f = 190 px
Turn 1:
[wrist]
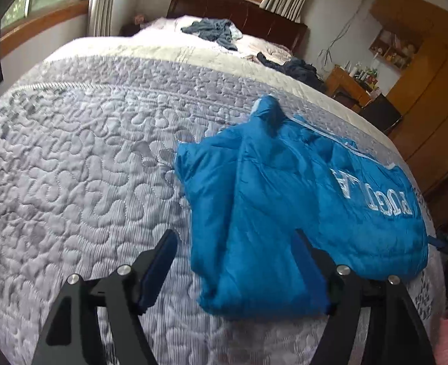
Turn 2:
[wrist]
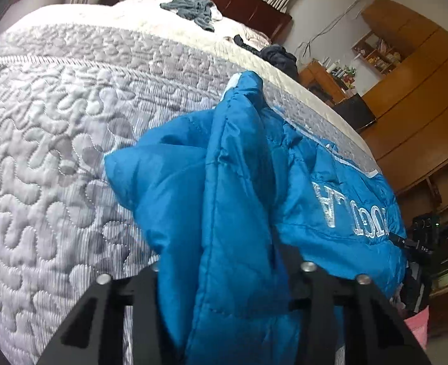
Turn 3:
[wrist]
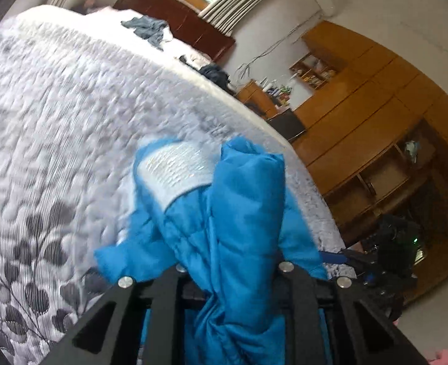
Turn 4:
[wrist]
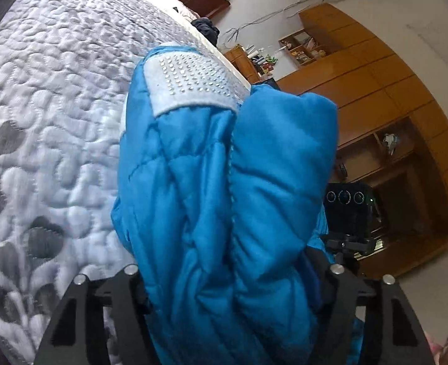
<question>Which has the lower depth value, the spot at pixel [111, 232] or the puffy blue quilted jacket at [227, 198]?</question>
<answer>puffy blue quilted jacket at [227, 198]</answer>
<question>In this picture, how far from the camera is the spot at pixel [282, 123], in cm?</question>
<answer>7</answer>
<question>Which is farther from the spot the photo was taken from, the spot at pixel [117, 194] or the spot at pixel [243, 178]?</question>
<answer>spot at pixel [117, 194]</answer>
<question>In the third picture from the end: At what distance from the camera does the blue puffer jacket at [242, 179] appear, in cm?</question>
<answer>12</answer>
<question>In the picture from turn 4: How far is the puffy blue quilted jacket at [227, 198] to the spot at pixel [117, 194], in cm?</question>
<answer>7</answer>
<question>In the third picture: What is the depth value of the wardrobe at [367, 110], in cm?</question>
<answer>156</answer>
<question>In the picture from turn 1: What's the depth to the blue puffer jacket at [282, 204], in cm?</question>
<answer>16</answer>
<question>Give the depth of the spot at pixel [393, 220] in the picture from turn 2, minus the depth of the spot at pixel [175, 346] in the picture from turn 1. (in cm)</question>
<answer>16</answer>
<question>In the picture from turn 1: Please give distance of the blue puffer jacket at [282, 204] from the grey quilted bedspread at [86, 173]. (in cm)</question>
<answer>21</answer>
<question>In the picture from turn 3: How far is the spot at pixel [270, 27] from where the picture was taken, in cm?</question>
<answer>226</answer>
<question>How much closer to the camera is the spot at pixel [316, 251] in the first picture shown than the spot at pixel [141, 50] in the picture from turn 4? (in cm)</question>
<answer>13</answer>
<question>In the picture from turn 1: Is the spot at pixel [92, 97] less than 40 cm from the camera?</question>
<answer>Yes</answer>
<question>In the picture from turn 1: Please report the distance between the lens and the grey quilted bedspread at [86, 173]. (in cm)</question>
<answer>18</answer>
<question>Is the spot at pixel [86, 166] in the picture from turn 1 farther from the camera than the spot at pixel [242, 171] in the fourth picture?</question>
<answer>Yes</answer>
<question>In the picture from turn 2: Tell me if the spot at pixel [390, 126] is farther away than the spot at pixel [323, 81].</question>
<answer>No</answer>
